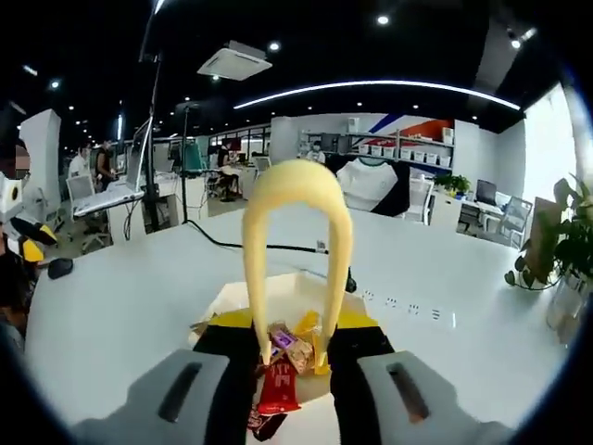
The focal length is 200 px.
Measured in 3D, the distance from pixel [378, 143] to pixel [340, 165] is 4.1 m.
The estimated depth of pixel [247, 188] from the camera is 4.0 m.
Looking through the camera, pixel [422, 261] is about 0.4 m away.
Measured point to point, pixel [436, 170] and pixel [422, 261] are 4.2 m apart.
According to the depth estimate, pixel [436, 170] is 3.3 m from the camera.
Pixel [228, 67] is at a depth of 2.2 m.
